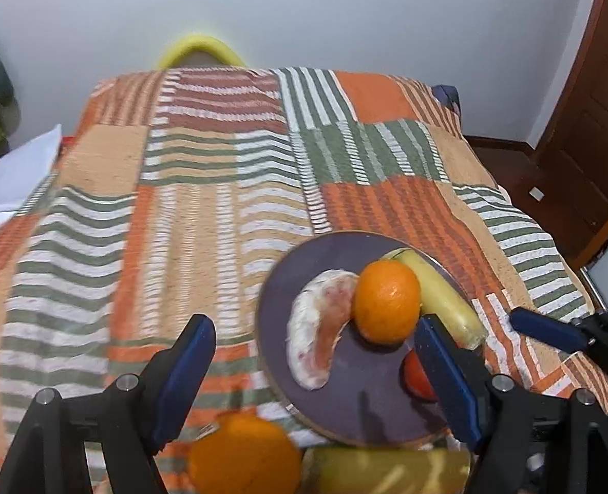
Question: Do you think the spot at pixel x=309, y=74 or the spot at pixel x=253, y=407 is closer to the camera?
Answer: spot at pixel x=253, y=407

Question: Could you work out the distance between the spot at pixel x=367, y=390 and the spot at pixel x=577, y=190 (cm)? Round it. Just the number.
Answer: 208

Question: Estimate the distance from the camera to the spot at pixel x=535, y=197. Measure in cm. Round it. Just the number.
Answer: 144

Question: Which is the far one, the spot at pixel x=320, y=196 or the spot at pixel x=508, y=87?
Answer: spot at pixel x=508, y=87

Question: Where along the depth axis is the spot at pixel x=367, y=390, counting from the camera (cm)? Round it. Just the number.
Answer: 21

